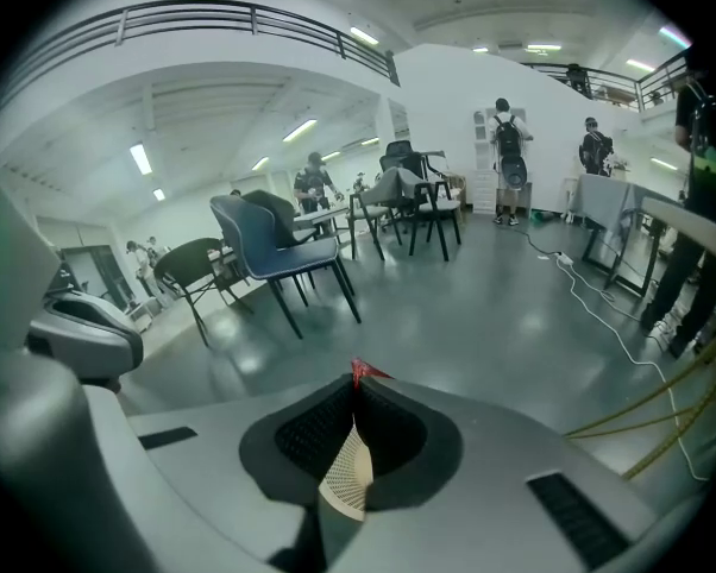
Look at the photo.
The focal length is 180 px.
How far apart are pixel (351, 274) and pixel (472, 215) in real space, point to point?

260.1 cm

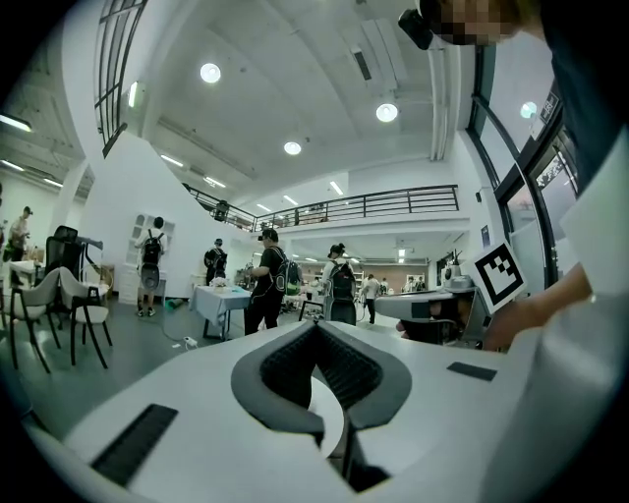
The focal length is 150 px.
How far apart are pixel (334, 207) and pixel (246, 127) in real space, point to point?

465.7 cm

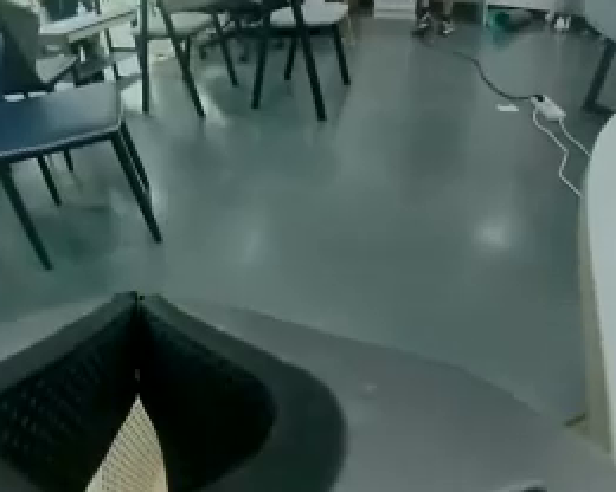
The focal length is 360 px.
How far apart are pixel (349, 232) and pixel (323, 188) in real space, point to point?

22.4 cm

